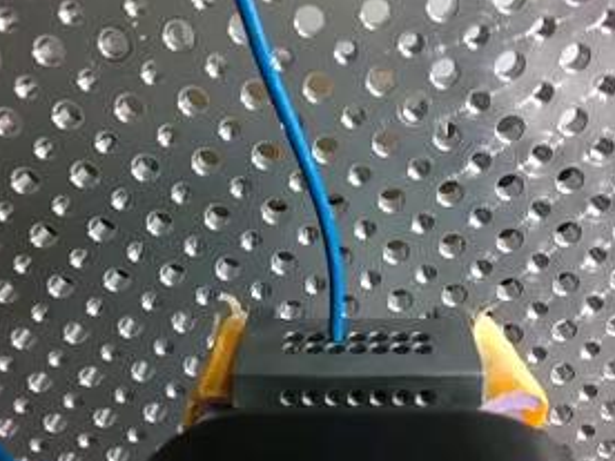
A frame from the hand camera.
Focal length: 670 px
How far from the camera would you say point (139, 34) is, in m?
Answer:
0.209 meters
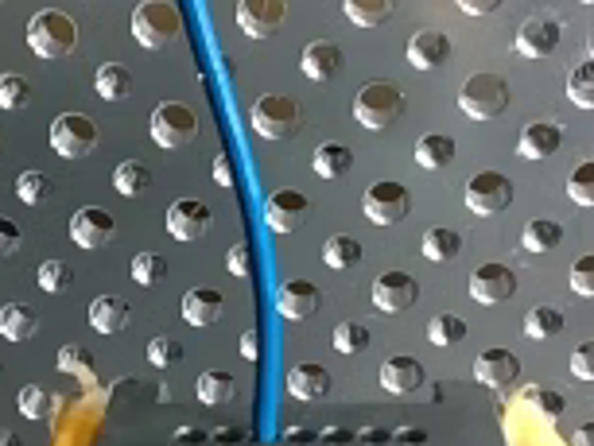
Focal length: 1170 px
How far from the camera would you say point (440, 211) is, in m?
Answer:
0.235 meters
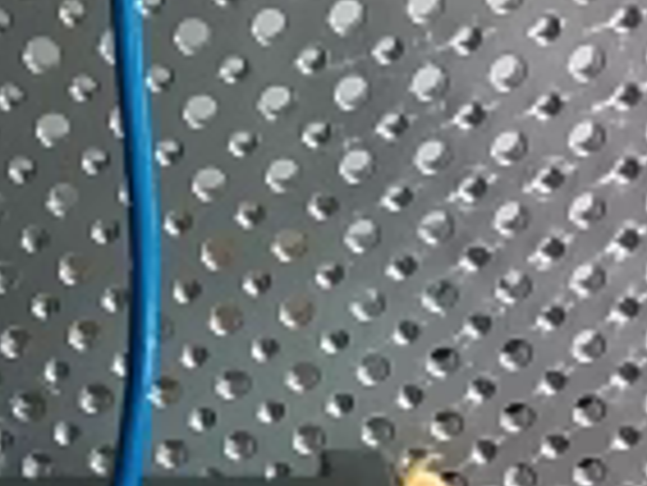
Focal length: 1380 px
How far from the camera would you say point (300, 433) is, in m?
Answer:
0.408 meters
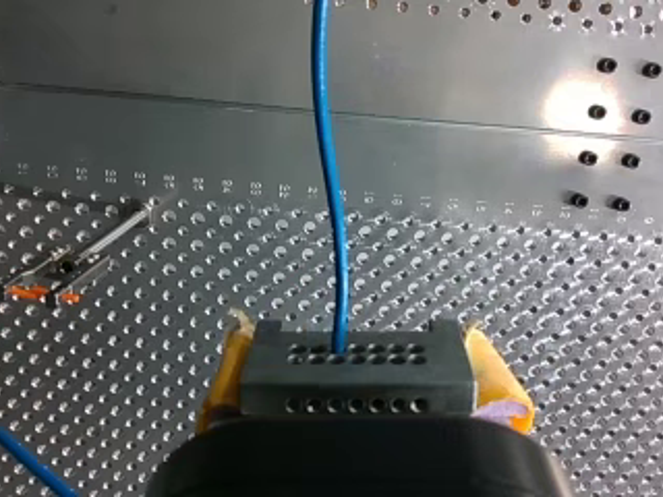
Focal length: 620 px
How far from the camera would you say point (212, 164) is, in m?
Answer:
0.436 meters
